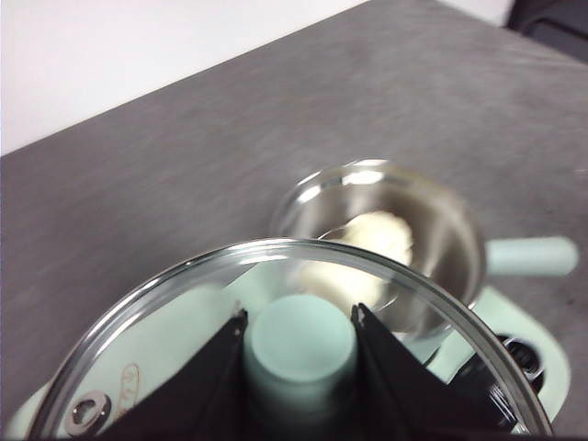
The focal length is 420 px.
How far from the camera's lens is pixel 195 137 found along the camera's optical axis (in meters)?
0.59

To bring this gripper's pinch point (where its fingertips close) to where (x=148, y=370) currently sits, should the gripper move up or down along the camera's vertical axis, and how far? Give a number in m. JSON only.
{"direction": "down", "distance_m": 0.025}

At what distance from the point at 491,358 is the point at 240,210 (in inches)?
15.27

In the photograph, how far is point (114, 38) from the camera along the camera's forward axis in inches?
22.18

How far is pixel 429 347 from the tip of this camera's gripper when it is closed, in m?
0.06

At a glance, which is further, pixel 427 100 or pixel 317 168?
pixel 427 100

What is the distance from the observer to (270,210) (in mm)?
507

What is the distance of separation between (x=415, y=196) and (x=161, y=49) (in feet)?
1.55

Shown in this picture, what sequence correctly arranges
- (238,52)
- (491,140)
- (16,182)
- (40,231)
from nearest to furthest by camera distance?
(40,231), (16,182), (491,140), (238,52)

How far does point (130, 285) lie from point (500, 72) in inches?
26.46

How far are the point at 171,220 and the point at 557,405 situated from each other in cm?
41.4

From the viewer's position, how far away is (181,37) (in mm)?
628

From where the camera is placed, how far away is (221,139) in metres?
0.58

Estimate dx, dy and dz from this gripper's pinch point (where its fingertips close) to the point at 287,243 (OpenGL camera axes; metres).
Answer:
(-0.007, 0.020, -0.059)

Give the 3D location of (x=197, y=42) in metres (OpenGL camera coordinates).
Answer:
(-0.161, 0.278, -0.652)

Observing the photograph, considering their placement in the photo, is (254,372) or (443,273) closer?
(254,372)

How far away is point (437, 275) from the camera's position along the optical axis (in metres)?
0.33

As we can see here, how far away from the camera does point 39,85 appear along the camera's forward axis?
21.06 inches

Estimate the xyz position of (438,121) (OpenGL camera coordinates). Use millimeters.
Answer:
(206, 149, -627)

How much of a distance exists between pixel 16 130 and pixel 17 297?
0.25 metres

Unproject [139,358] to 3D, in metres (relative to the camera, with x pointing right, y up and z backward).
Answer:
(-0.060, -0.051, -0.154)

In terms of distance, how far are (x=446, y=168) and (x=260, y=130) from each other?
263 mm

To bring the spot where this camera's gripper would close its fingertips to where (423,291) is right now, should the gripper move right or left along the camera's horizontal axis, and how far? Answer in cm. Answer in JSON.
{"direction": "right", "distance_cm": 4.8}

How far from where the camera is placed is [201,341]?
16.1cm

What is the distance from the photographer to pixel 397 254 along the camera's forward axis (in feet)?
1.06

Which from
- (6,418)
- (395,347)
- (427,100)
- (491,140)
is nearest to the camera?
(395,347)

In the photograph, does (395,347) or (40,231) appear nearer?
(395,347)
